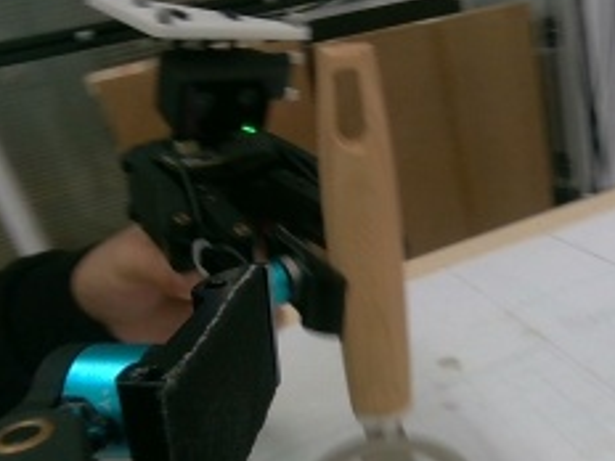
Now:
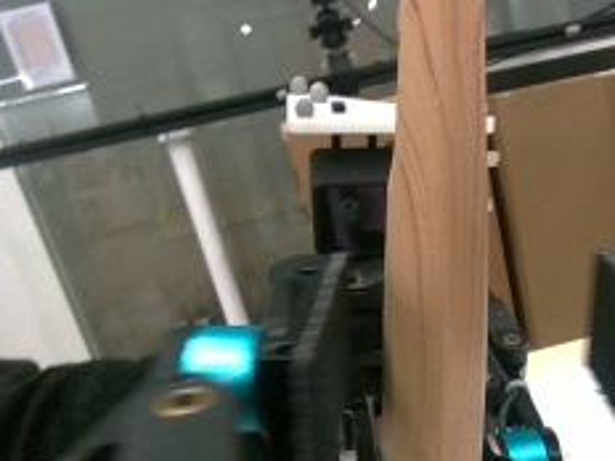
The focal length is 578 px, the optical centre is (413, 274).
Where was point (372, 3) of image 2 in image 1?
out of view
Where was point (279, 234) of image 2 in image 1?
[101, 204]
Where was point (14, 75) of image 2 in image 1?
out of view
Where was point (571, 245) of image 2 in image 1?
[406, 190]
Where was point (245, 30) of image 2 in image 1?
out of view
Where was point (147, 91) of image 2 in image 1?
out of view
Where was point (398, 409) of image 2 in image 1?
moved
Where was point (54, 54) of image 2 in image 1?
out of view
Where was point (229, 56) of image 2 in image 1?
out of view
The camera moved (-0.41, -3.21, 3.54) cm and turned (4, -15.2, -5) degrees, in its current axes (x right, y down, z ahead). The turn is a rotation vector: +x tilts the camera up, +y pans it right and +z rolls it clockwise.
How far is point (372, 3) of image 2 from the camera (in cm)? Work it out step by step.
In image 1: out of view, so can't triangulate
Estimated depth: about 249.1 cm
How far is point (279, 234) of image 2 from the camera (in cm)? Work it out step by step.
In image 1: (101, 204)
Lens distortion: small
Corrected for the turn = (101, 204) rotated by (-4, 15.2, 5) degrees = (284, 232)
Disparity in x = 284 - 279 = 5 px, too small to triangulate
Estimated depth: about 268.1 cm
